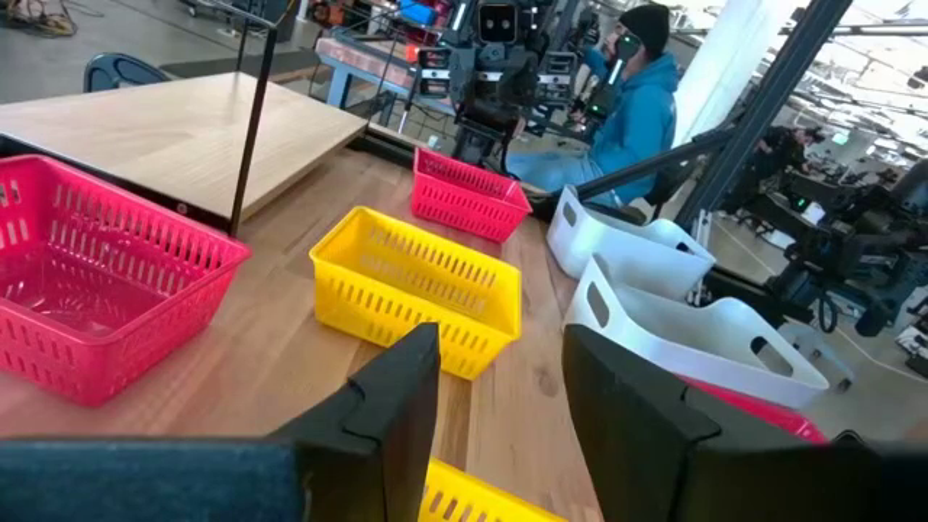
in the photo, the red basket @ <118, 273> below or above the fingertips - Above
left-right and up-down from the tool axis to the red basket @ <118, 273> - Left: 239 mm and down: 53 mm
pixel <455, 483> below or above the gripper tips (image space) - Below
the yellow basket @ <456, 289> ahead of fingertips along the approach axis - 294 mm
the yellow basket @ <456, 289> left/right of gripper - Left
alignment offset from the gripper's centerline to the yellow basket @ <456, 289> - Left: 22 mm and down: 109 mm
